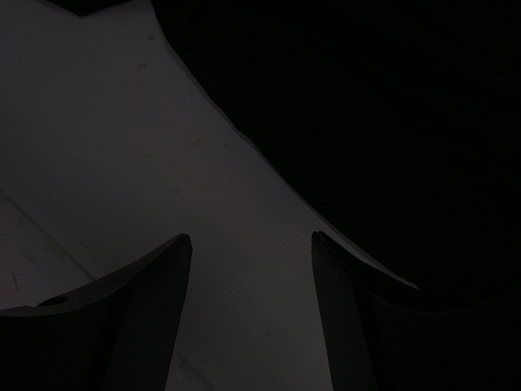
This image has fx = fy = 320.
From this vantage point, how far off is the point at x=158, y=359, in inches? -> 4.0 in
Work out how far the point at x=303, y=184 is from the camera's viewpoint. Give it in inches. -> 10.6 in
